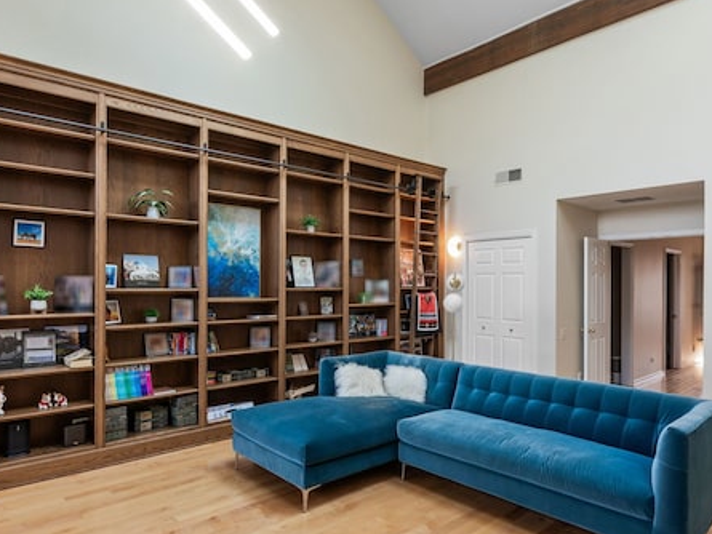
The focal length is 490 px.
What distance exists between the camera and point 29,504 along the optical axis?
3040mm

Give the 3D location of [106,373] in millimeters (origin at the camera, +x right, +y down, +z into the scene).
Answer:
(-1998, 851, 3808)

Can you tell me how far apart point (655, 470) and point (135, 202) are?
161 inches

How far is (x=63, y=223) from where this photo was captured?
12.5 feet

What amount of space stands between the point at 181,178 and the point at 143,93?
825mm

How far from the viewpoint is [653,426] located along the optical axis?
2.94 meters

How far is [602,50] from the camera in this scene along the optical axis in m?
5.25

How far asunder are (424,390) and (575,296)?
2.80 m

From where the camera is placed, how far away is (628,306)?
23.0ft

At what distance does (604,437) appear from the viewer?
309cm

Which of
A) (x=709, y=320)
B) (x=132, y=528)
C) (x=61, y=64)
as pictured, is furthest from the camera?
(x=709, y=320)

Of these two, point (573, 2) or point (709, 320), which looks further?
point (573, 2)

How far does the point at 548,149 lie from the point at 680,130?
1273mm

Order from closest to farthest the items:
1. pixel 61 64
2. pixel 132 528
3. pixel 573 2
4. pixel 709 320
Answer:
1. pixel 132 528
2. pixel 61 64
3. pixel 709 320
4. pixel 573 2

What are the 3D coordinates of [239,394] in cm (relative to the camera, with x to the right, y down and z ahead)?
(-119, 129, 489)

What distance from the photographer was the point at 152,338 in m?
4.24

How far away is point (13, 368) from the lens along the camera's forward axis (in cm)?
344

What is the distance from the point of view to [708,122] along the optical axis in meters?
4.58

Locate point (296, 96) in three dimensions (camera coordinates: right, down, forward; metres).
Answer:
(-0.66, -1.86, 5.35)

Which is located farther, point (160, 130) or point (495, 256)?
point (495, 256)

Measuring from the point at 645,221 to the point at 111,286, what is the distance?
18.5 feet

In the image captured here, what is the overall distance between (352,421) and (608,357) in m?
4.23

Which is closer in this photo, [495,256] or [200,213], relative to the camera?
[200,213]
